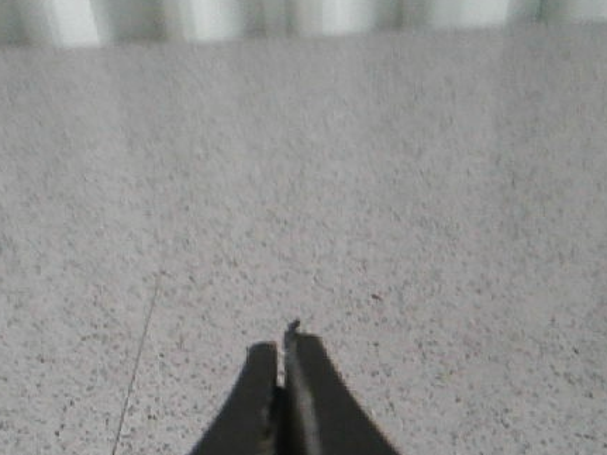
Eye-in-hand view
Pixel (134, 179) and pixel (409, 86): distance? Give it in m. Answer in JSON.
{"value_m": 0.240}
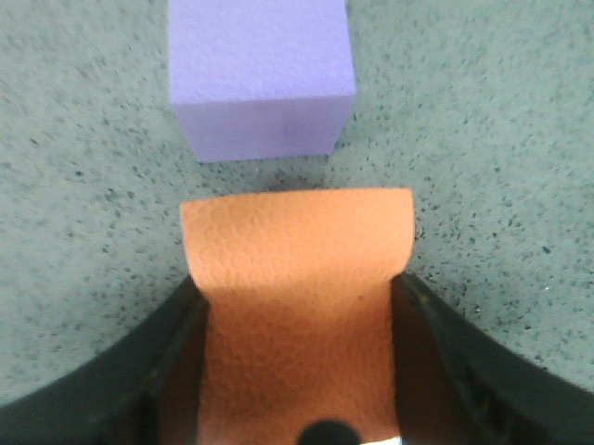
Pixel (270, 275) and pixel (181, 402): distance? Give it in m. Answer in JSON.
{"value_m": 0.033}
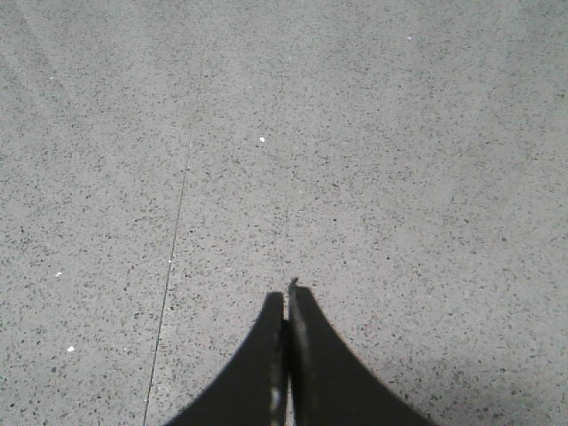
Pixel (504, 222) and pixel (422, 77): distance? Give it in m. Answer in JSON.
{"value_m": 0.172}
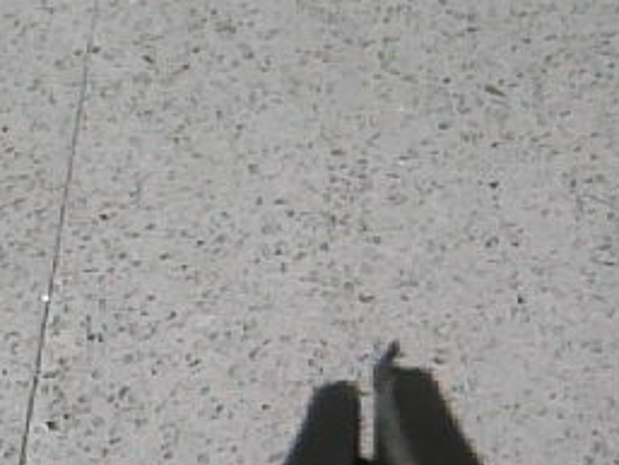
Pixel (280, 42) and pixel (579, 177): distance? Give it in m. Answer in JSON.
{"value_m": 0.101}
